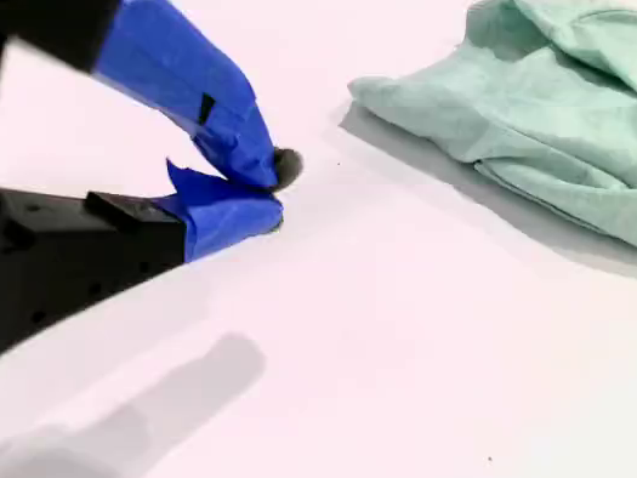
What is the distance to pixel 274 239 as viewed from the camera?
188 mm

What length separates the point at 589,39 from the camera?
23.2 cm

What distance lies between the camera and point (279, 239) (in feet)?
0.62

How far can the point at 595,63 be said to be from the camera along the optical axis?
0.23 metres
